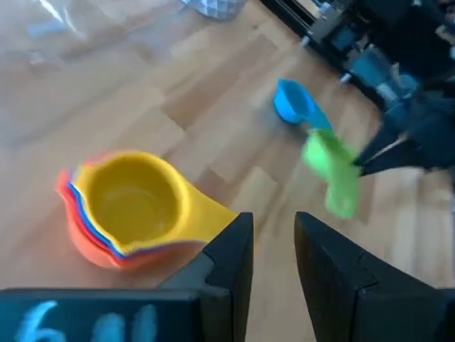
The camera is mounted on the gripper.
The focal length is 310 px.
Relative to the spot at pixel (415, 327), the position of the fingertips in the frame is higher.
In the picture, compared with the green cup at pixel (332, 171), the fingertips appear lower.
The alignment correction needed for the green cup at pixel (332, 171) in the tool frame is 71 millimeters right and 45 millimeters down.
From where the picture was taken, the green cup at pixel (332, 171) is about 302 millimeters away.
